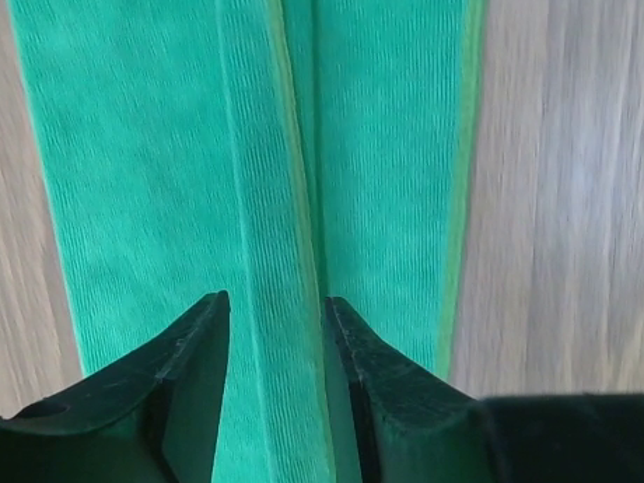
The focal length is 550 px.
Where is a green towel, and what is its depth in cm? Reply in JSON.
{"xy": [252, 70], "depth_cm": 16.7}
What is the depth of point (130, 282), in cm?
20.6
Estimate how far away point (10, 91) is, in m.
0.193
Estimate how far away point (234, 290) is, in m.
0.198
